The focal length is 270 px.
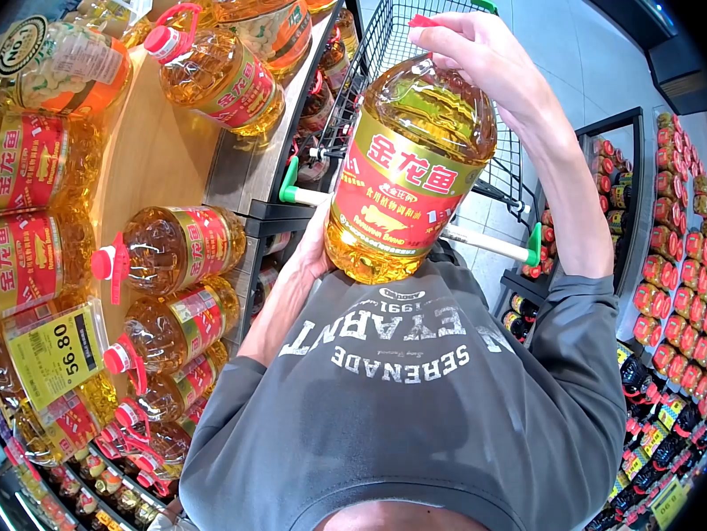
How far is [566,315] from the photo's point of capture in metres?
0.222

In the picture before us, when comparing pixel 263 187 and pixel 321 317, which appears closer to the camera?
pixel 321 317

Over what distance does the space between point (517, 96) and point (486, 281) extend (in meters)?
1.430

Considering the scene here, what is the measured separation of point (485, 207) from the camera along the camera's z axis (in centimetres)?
132.1

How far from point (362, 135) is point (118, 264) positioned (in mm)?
326

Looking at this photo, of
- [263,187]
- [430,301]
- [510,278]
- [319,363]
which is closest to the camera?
[319,363]

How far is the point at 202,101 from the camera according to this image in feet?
1.076

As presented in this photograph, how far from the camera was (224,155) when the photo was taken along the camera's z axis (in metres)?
0.559

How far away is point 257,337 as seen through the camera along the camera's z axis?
0.386 m

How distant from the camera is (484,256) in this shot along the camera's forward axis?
4.542ft

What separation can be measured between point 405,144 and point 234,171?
477 millimetres

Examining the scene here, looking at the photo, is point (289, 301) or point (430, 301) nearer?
point (430, 301)

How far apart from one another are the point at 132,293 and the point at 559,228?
67.9 cm

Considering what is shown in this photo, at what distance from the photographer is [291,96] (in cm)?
52.6

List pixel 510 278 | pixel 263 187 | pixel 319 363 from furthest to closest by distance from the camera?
pixel 510 278, pixel 263 187, pixel 319 363

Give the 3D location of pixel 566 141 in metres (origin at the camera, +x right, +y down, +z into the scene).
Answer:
(0.144, -0.083, 0.126)

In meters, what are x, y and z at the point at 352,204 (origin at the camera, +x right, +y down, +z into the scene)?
(-0.001, -0.069, 0.303)

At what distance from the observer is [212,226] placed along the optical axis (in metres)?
0.452

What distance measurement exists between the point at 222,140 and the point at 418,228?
539mm

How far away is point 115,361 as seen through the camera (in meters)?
0.280

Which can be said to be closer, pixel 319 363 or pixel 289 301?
pixel 319 363

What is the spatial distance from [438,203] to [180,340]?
1.489 feet

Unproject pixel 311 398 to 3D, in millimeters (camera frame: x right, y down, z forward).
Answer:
(-32, 103, 192)
